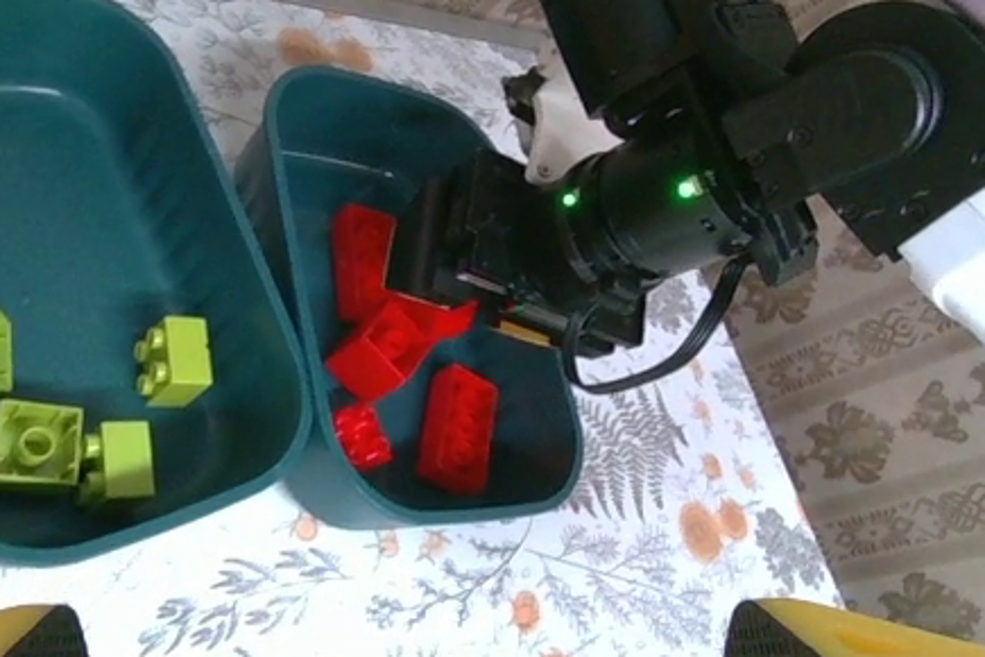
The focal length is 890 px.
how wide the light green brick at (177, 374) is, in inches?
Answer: 1.2
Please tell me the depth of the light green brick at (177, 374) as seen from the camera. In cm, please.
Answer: 38.1
